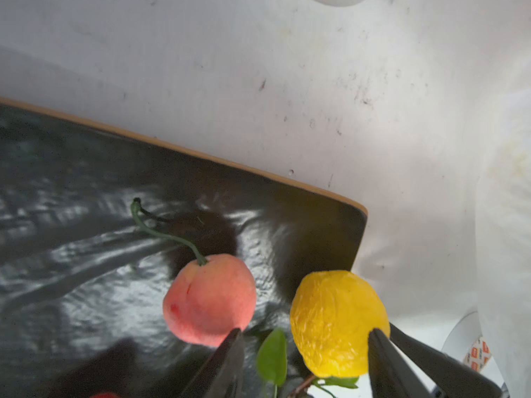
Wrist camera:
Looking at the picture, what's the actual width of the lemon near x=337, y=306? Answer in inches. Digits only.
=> 2.1
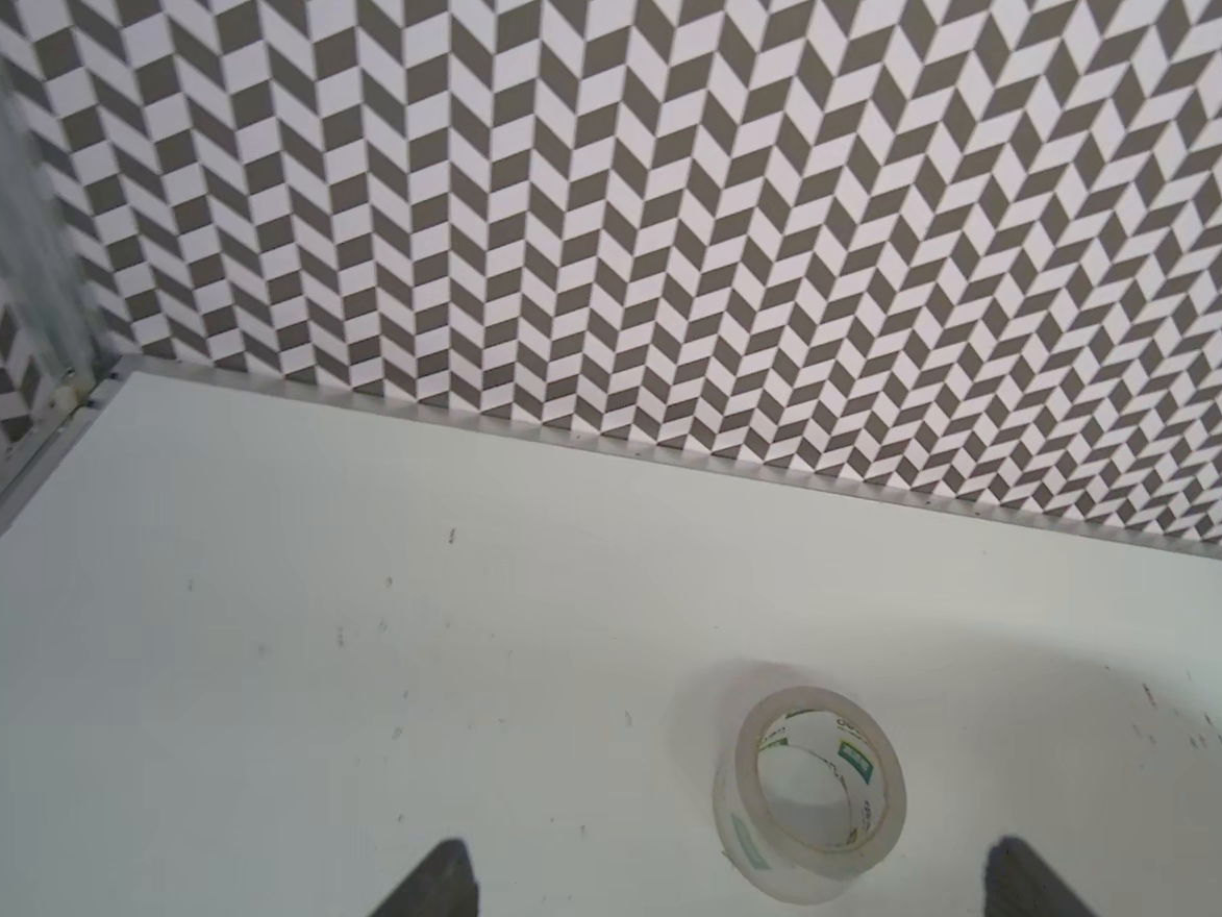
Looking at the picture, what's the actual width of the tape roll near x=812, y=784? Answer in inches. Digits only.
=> 4.4
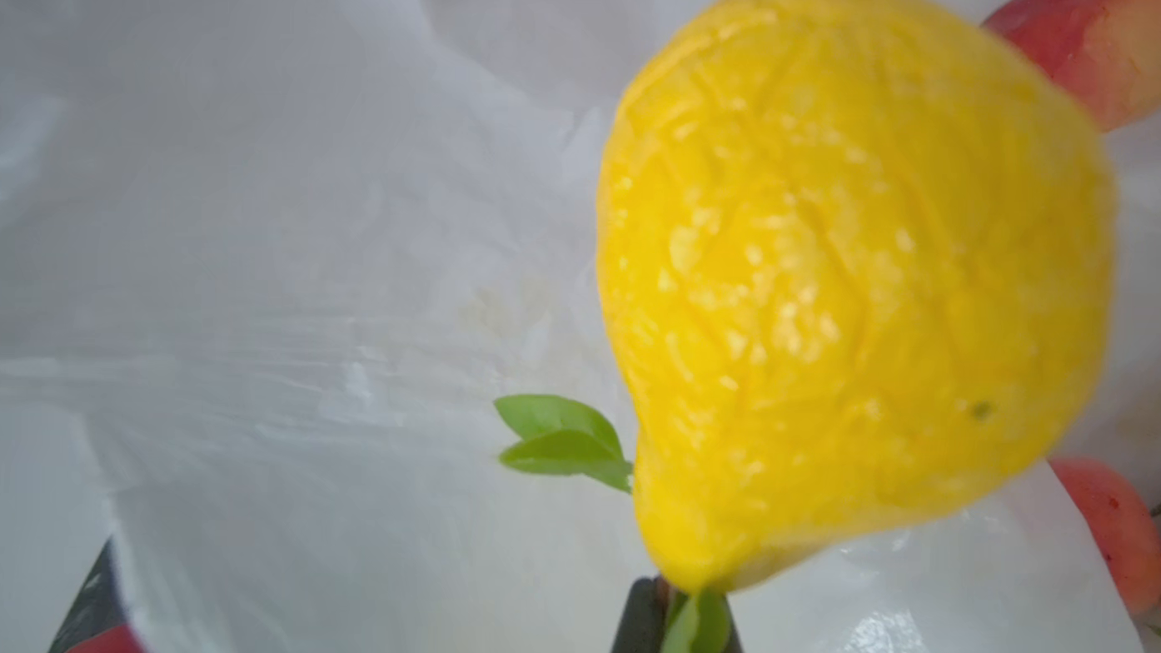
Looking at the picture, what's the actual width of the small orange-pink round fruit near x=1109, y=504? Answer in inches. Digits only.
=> 0.7
